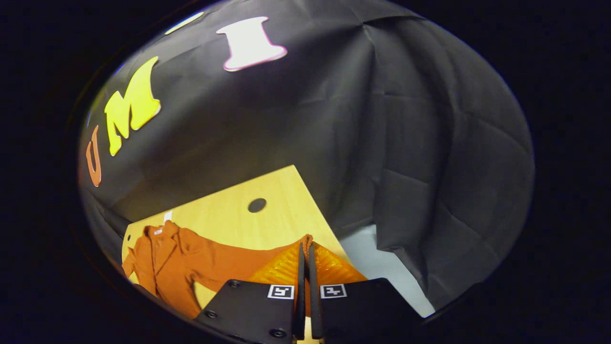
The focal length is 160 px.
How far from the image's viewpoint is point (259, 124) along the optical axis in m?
0.408

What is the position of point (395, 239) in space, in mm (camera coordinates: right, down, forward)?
(474, 377, 642)

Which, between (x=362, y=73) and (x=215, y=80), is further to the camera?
(x=362, y=73)

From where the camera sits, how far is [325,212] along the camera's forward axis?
683mm

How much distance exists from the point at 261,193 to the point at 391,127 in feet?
1.703

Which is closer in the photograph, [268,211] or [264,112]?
[268,211]

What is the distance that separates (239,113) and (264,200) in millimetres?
282

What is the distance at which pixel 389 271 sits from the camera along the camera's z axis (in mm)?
620

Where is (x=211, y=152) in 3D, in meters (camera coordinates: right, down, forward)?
(-0.284, -0.081, 0.395)

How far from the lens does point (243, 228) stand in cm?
30.9

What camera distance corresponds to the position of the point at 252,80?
1.066 ft

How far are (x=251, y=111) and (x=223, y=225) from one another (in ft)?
1.163

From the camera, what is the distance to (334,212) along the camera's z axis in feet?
2.287

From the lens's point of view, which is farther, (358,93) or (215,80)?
(358,93)

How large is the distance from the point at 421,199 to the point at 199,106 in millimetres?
824

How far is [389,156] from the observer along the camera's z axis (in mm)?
542

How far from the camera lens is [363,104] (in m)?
0.468
